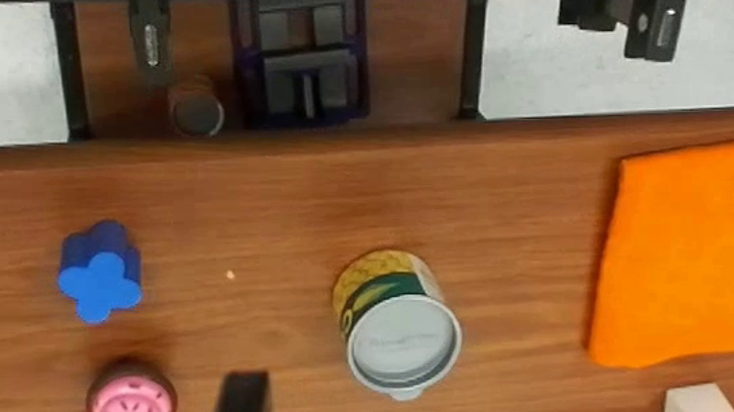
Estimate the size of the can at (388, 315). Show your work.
True span ≈ 8.8 cm
Opposite edges: (357, 258), (427, 386)
Span in the image = sqrt((427 - 357)^2 + (386 - 258)^2) = 146 px
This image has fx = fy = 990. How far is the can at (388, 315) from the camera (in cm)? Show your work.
Distance from the camera = focal length * true span / span in the image = 990 * 8.8 / 146 = 59.7 cm
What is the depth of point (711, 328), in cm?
65.7
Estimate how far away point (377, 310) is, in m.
0.563
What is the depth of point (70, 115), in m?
1.153
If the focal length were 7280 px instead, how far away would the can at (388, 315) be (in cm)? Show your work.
Distance from the camera = focal length * true span / span in the image = 7280 * 8.8 / 146 = 438.8 cm
